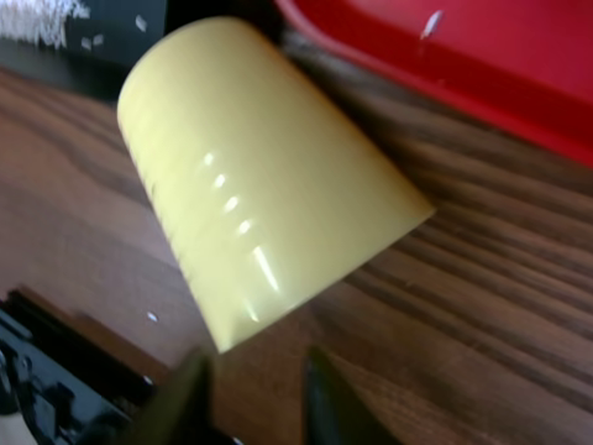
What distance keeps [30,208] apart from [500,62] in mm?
253

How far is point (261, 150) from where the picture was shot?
101 mm

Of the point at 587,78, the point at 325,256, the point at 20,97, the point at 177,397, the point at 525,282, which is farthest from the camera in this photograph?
the point at 20,97

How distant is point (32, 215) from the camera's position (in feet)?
0.770

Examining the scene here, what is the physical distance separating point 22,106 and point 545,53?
0.805 feet

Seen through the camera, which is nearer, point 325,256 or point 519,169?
point 325,256

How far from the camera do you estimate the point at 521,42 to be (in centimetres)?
11.7

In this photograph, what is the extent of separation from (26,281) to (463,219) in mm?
269

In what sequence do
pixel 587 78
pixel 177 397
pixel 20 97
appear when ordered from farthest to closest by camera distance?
pixel 20 97 → pixel 587 78 → pixel 177 397

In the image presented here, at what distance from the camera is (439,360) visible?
15.5 cm

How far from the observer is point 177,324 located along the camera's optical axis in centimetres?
20.7

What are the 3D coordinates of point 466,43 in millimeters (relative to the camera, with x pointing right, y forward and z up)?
(50, 123, 53)

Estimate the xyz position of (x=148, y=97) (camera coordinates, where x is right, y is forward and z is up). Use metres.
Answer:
(-0.042, 0.111, 0.036)

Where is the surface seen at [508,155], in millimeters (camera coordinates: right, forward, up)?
(65, 129, 21)

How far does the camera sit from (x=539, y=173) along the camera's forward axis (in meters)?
0.127

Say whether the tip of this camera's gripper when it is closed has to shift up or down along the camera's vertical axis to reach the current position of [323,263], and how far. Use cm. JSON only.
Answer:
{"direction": "up", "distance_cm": 2.5}

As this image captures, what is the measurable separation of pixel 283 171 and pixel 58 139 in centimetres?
17.1

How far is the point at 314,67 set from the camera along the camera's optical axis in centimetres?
14.5

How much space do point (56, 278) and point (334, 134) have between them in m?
0.218

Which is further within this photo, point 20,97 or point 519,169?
point 20,97

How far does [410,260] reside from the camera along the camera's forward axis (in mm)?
150

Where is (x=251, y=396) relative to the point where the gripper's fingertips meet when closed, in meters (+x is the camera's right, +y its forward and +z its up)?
(-0.013, 0.104, -0.053)

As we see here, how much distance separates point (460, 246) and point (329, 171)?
0.066 meters

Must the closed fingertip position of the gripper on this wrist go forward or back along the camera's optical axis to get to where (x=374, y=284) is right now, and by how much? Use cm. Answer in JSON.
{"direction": "forward", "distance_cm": 6.3}

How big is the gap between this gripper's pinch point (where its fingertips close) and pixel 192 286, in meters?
0.030

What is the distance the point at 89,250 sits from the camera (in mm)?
220

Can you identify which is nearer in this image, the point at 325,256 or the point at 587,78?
the point at 325,256
